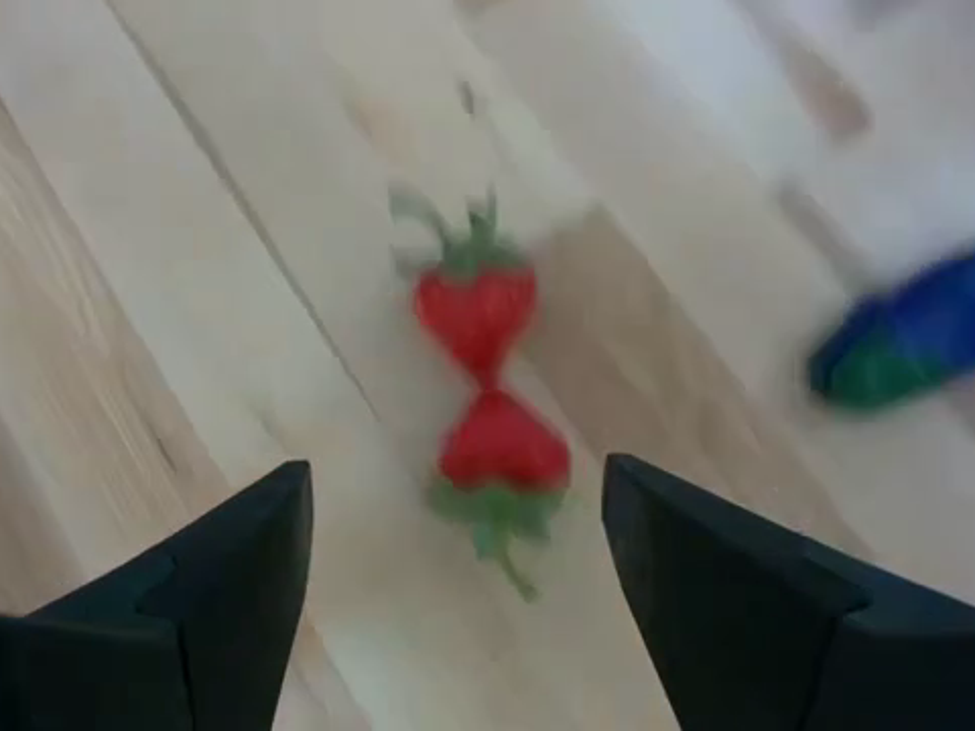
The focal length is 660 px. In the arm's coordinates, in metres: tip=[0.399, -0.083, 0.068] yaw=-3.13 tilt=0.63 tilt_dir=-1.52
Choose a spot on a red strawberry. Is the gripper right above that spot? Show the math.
Red strawberry: pixel (502, 447)
Going straight down, the gripper lands at: (444, 509)
Error right in the picture: about 0.013 m
Error up in the picture: about 0.013 m
Picture right, in the arm's axes = (cos(yaw), sin(yaw)) = (cos(-3.13), sin(-3.13)) = (-1.000, -0.012)
Picture up, in the arm's axes = (-sin(yaw), cos(yaw)) = (0.012, -1.000)
Move = error right * picture right + error up * picture up = 0.013 * (-1.000, -0.012) + 0.013 * (0.012, -1.000) = (-0.013, -0.013) m
Goal = tip + move = (0.399, -0.083) + (-0.013, -0.013) = (0.386, -0.096) m
Distance to move = sqrt((-0.013)^2 + (-0.013)^2) = 0.018 m
Lined up (within 0.02 m)? 0.018 < 0.02, so yes
